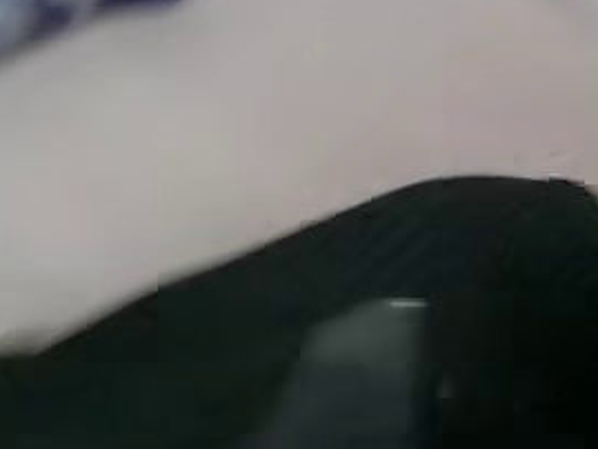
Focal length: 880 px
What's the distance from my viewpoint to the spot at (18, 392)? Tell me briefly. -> The spot at (18, 392) sits 0.161 m from the camera.
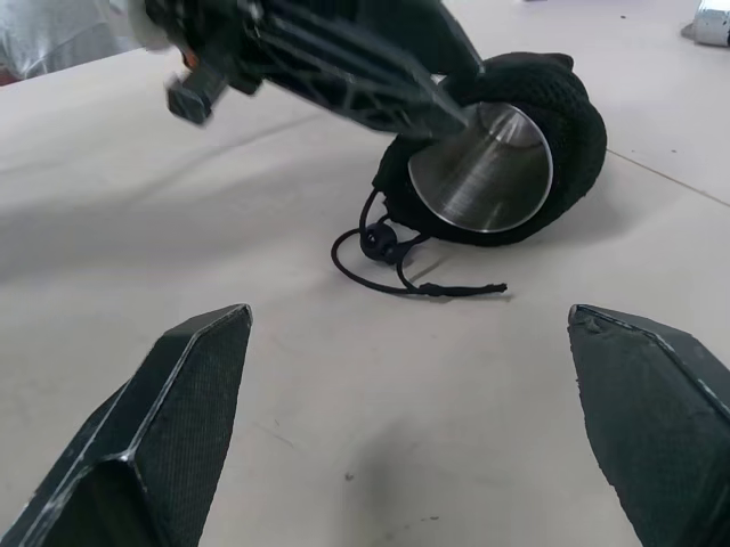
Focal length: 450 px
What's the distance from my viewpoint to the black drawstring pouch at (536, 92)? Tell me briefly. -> The black drawstring pouch at (536, 92) sits 0.162 m from the camera.
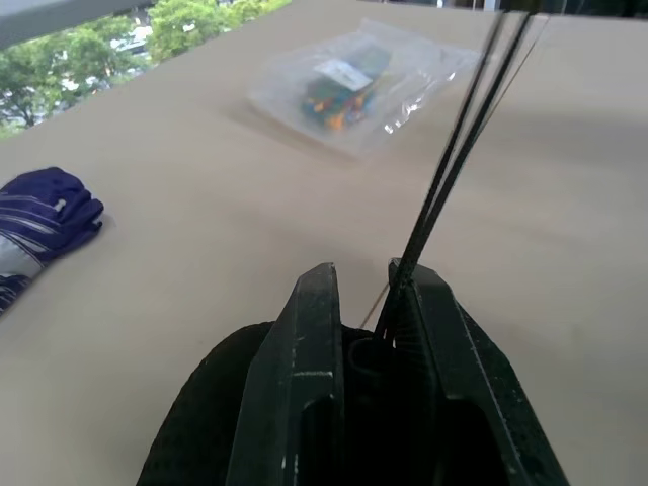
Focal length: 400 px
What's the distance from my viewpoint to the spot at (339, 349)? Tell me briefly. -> The spot at (339, 349) sits 0.063 m from the camera.
